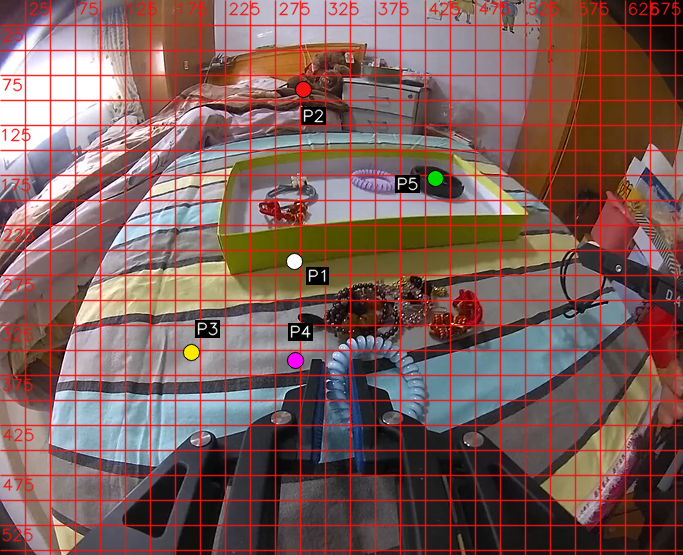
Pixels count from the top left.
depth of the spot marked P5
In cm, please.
28.6 cm.
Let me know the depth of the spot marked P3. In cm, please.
13.8 cm.
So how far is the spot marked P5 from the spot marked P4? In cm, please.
27.3 cm.
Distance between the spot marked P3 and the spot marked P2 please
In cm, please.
150.2 cm.
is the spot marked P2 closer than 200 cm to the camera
Yes.
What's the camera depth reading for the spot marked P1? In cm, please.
18.3 cm.
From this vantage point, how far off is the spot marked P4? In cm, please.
14.0 cm.
